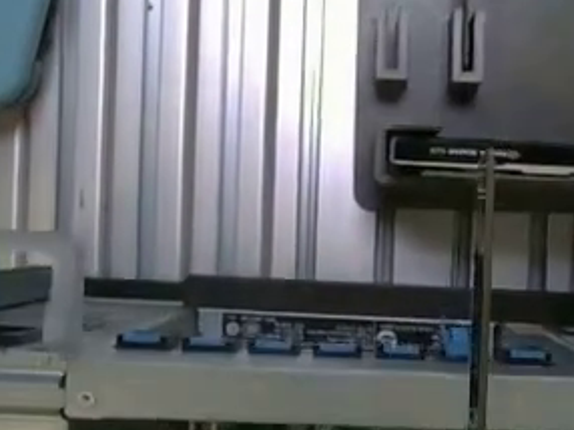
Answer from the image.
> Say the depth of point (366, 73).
39.4 cm.
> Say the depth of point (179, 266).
40.4 cm.
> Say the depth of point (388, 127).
39.0 cm.
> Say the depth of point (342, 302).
38.4 cm.
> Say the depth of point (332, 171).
39.9 cm.
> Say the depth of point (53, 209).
41.0 cm.
